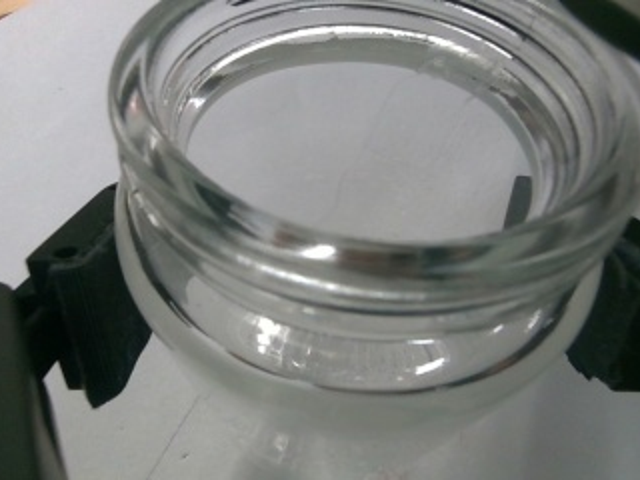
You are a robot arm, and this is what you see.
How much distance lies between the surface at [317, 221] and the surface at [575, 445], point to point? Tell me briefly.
Somewhere around 16 centimeters.
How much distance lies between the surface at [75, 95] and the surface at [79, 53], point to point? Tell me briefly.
Somewhere around 5 centimeters.
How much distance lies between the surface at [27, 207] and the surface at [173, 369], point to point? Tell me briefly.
Somewhere around 13 centimeters.
